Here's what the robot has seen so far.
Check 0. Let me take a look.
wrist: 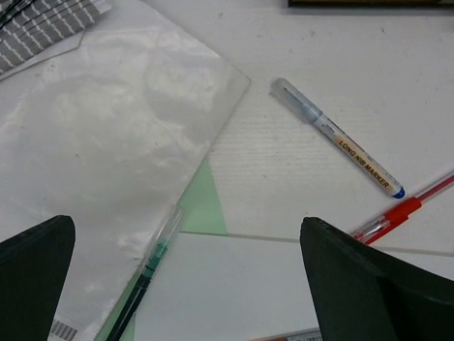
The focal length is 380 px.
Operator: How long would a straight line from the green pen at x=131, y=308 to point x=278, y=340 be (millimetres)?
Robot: 114
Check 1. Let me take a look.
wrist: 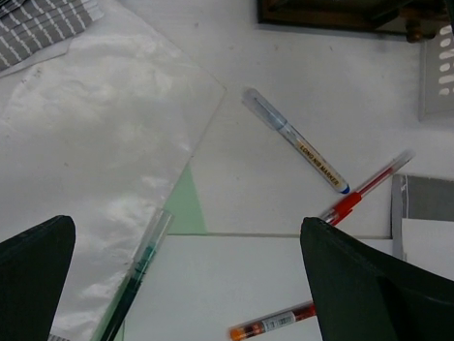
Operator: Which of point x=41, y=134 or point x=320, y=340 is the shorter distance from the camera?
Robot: point x=41, y=134
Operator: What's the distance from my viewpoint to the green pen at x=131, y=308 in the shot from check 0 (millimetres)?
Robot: 268
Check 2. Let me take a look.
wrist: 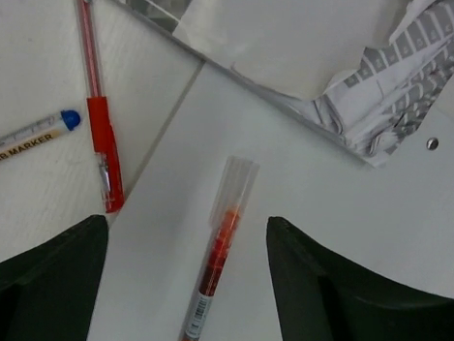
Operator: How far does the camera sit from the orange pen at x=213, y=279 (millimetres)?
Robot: 228
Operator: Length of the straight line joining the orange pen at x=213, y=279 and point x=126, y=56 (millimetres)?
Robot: 137
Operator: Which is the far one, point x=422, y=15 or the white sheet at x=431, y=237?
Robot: white sheet at x=431, y=237
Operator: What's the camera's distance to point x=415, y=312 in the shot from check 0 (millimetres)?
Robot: 73
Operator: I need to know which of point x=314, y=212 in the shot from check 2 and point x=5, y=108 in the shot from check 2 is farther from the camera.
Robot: point x=314, y=212 in the shot from check 2
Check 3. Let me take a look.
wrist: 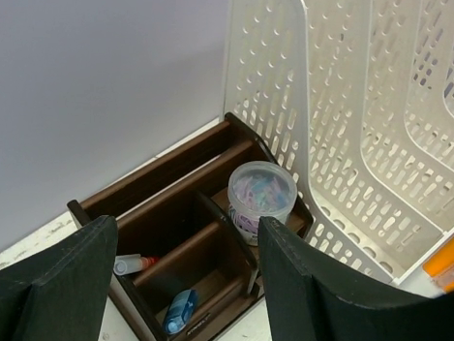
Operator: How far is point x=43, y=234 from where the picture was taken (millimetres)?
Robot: 433
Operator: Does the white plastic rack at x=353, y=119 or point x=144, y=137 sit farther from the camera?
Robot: point x=144, y=137
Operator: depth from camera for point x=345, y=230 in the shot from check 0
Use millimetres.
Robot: 305
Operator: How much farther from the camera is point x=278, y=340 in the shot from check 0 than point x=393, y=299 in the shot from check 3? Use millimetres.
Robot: 217
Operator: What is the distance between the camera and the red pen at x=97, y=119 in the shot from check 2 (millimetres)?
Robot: 196
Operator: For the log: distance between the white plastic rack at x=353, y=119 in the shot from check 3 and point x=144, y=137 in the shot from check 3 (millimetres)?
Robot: 254
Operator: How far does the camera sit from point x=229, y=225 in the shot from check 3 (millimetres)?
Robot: 334
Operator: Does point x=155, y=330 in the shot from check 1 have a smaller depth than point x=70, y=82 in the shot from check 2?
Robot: No
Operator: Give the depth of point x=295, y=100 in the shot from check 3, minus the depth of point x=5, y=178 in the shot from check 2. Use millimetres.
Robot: 137
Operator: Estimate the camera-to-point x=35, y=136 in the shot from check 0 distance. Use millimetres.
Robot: 250
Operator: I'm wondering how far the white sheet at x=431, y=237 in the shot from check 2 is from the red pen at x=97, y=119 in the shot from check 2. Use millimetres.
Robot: 230
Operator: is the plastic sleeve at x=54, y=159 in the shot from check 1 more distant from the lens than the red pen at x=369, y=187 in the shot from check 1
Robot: No
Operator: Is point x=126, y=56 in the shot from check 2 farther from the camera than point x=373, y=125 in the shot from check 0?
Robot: No
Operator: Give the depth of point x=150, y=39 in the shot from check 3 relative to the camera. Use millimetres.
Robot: 406
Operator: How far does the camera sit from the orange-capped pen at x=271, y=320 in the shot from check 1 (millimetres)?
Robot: 328
